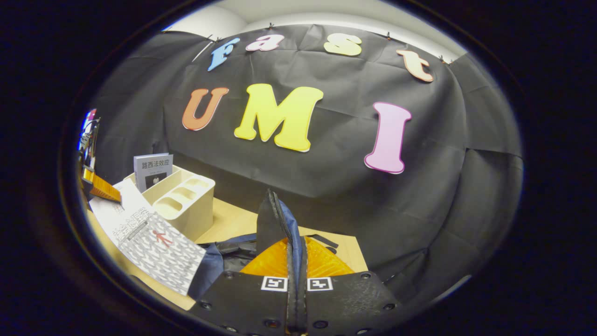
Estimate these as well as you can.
Input: what depth is point (361, 207) at
Use cm. Format: JSON
Output: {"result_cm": 56}
Input: Checking: how far is the schoolbag @ (280, 224) from my camera right now in cm? Format: JSON
Output: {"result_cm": 15}
Input: What is the Euclidean distance between the bookshelf @ (184, 200) and the schoolbag @ (280, 224) in cm? Format: JSON
Output: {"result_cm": 39}
